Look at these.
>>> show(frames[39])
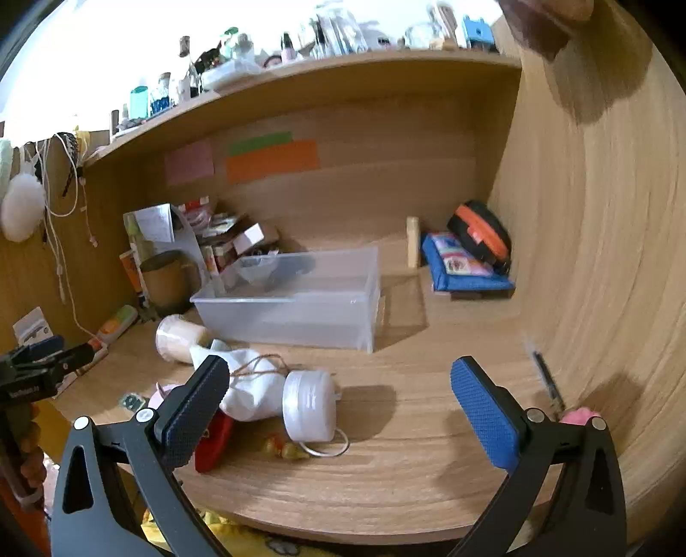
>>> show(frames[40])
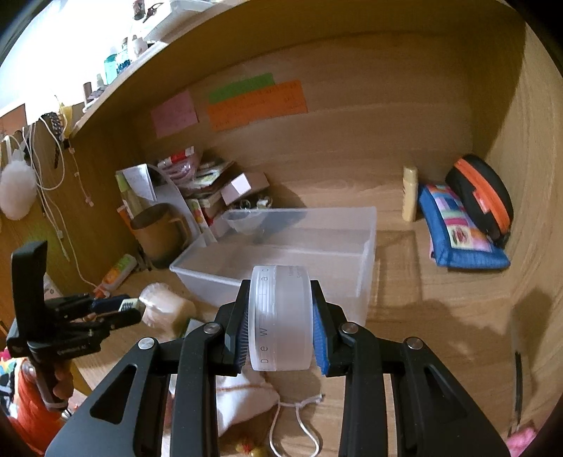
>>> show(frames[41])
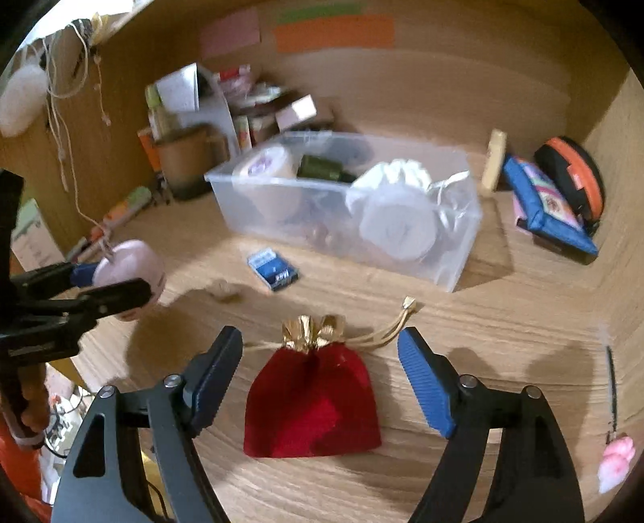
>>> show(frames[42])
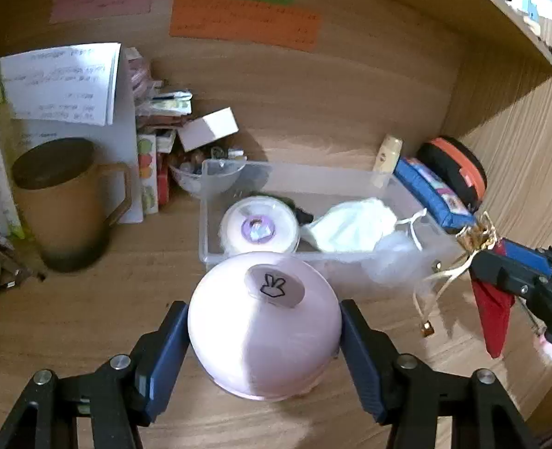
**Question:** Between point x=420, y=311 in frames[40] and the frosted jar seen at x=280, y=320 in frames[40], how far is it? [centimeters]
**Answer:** 21.4

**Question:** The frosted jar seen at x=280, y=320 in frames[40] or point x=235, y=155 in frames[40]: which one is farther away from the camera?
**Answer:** point x=235, y=155 in frames[40]

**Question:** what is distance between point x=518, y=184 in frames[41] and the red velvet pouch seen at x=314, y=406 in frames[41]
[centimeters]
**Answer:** 34.6

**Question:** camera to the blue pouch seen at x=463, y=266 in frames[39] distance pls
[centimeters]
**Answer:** 36.4

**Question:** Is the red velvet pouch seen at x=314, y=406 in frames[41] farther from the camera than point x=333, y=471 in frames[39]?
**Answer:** nope

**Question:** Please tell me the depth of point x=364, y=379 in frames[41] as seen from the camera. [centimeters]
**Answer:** 14.1

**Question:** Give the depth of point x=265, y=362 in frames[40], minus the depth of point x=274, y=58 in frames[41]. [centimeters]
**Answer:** -23.7

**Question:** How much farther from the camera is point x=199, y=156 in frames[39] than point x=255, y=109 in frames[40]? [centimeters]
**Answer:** 12.5

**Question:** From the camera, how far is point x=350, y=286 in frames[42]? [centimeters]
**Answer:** 26.1

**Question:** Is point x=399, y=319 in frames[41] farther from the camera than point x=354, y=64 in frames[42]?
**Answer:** nope

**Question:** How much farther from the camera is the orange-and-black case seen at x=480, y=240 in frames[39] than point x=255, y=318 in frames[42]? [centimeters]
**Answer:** 26.2

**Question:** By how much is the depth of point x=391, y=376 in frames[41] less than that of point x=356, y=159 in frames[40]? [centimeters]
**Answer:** 21.8

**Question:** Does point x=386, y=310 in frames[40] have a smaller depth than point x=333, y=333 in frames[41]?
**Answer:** nope

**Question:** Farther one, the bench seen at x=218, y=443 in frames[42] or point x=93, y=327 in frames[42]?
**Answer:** point x=93, y=327 in frames[42]

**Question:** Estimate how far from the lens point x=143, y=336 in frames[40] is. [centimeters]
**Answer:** 26.6

